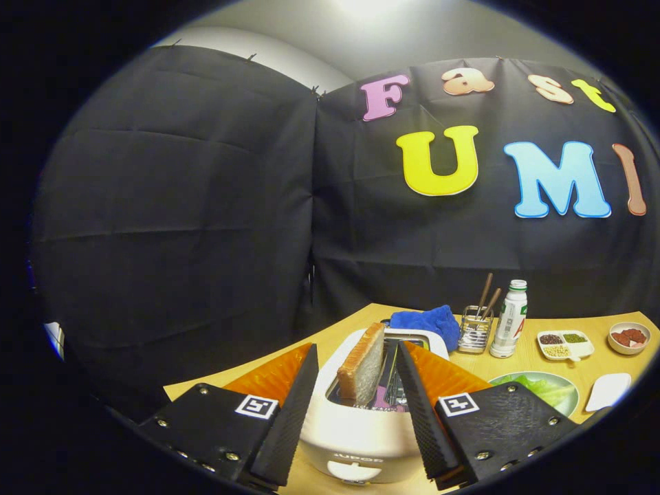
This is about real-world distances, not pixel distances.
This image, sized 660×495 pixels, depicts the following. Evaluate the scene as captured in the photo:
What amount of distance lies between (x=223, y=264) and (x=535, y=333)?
1.063 metres

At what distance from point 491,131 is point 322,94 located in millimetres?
1094

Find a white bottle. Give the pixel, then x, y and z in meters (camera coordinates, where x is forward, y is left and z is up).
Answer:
(509, 319), at (0.324, -0.358, -0.166)

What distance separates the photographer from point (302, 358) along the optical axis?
121mm

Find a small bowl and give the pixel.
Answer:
(628, 337)

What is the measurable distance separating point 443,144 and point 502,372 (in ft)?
2.752

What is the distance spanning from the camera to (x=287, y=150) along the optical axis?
1001 millimetres

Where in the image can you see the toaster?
(360, 427)

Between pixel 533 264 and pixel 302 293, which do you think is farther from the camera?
pixel 302 293

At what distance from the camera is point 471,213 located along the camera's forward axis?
2.027 ft

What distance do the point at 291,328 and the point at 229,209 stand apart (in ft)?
2.216

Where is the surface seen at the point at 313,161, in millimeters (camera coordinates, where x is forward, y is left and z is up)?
(1122, 102, 522)

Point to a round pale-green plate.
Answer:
[570,406]

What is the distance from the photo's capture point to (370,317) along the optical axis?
680 mm

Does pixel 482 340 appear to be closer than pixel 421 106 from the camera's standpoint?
Yes

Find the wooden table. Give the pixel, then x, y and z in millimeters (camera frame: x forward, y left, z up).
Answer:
[526,361], at (277, -412, -285)

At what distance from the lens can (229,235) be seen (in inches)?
31.73

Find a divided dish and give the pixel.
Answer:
[565, 345]

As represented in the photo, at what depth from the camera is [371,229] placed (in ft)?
2.901

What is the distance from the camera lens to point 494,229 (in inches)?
22.23

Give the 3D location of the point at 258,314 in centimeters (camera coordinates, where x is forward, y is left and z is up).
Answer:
(88.4, 31.3, -31.9)

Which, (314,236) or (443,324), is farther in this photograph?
(314,236)

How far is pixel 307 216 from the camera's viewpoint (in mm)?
1100
